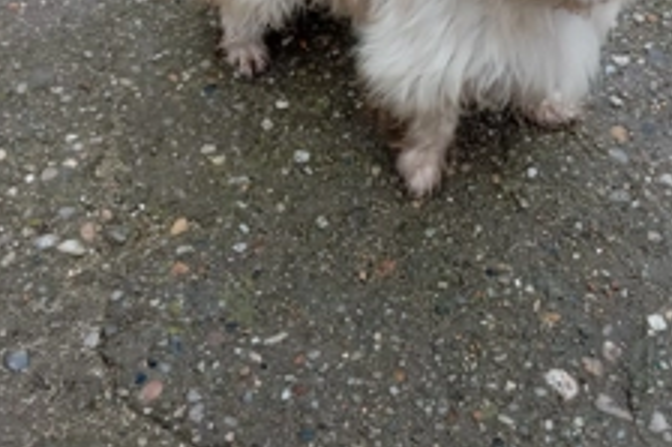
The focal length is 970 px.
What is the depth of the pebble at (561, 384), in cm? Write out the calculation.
Edges: (547, 371), (577, 396)
Actual size ~ 3.4 cm
Size in pixels = sqrt((577 - 547)**2 + (396 - 371)**2) = 39 px
Depth = focal length * actual size / size in pixels = 970 * 3.4 / 39 = 84.6 cm
